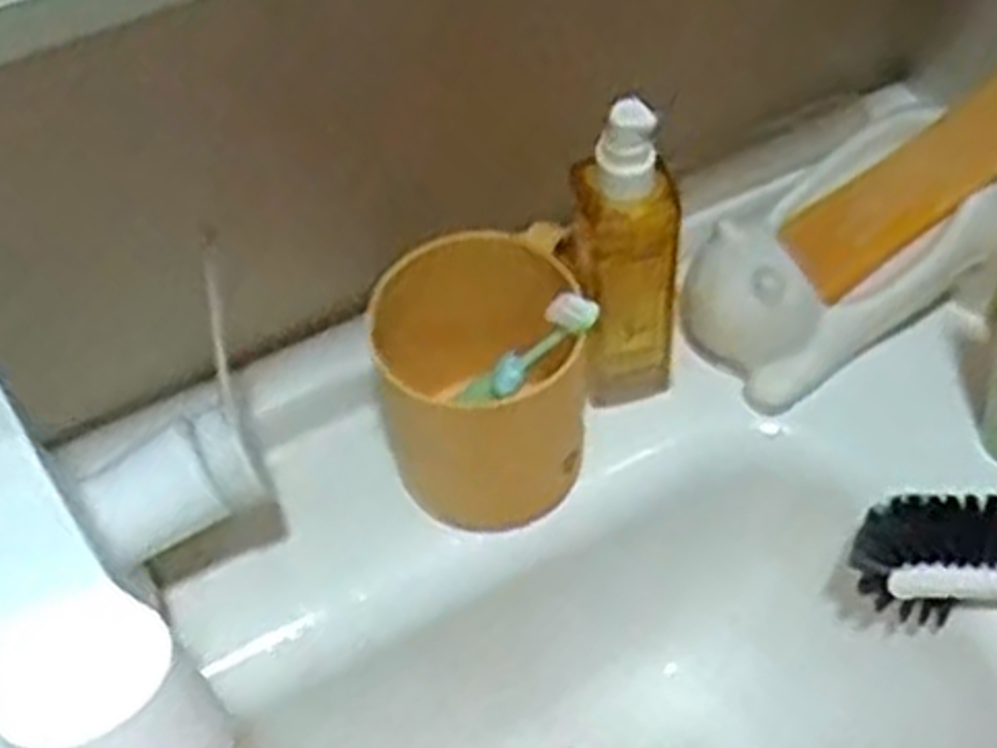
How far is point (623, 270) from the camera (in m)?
0.571
